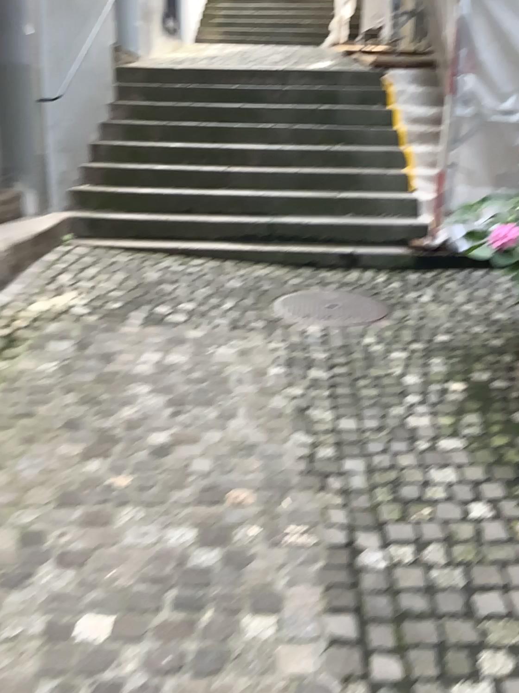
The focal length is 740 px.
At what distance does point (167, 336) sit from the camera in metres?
3.82

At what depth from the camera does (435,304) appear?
4290mm

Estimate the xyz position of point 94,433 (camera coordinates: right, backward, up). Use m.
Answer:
(-0.64, -2.93, -0.34)

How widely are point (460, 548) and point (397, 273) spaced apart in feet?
9.27

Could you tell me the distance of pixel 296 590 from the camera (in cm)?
211

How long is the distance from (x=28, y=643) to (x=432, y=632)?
104 centimetres

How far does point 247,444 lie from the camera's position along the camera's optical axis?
9.44 ft

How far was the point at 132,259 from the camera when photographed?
15.9ft

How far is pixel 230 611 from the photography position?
6.70ft

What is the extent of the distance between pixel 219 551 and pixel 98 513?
448 millimetres

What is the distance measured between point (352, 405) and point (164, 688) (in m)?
1.62

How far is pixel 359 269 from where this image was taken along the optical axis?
4.92m

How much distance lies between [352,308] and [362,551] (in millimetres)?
2176

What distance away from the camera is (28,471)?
2.68 m

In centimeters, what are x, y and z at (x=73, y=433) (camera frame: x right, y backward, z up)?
(-72, -293, -34)

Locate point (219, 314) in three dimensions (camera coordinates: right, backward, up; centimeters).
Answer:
(-22, -412, 17)

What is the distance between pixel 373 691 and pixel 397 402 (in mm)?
1560

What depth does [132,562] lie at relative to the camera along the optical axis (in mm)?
2219

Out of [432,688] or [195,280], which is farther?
[195,280]
